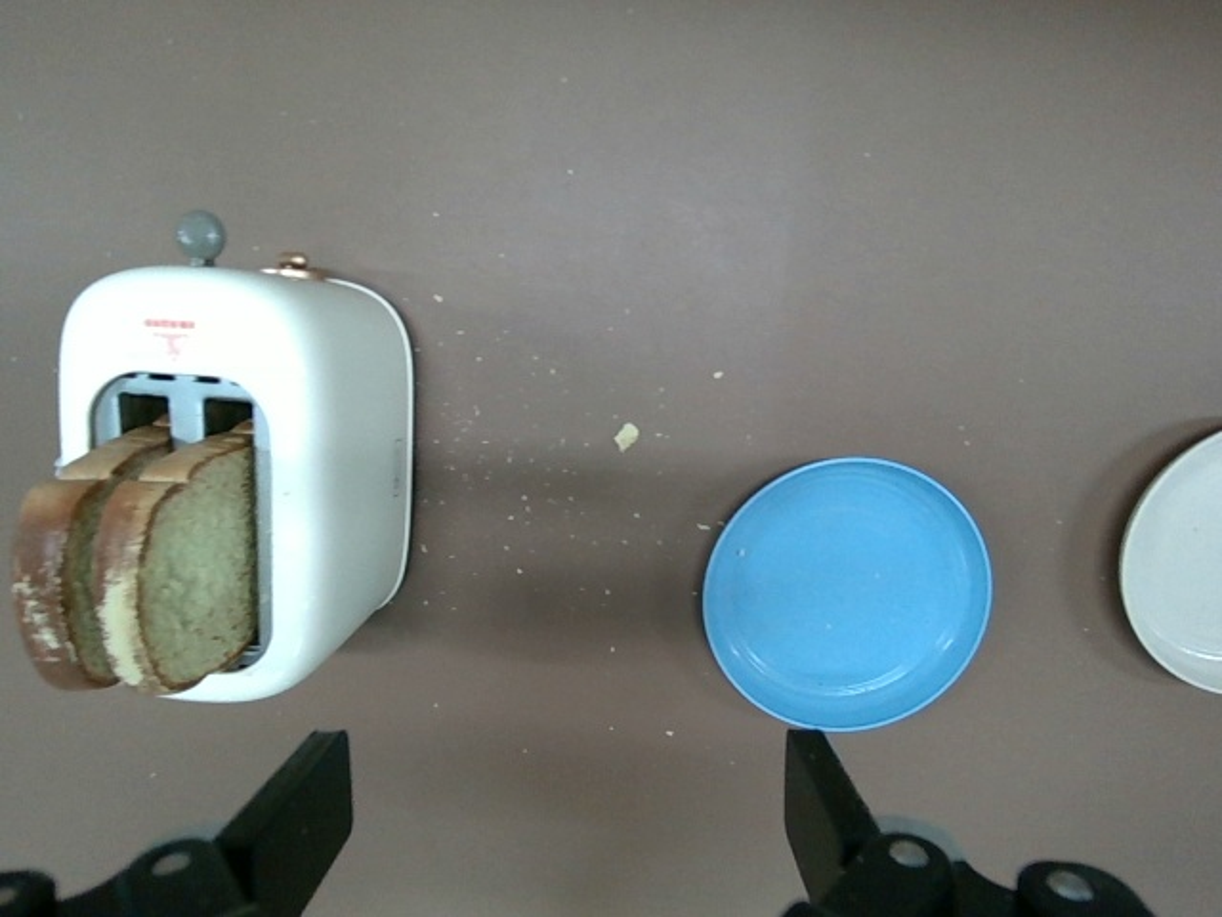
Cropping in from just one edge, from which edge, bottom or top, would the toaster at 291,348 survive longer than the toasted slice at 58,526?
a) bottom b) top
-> a
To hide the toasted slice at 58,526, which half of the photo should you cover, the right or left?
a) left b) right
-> a
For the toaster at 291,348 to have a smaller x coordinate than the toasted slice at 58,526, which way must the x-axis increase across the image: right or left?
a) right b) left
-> b
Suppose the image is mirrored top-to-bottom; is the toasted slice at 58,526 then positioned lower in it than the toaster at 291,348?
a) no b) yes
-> a
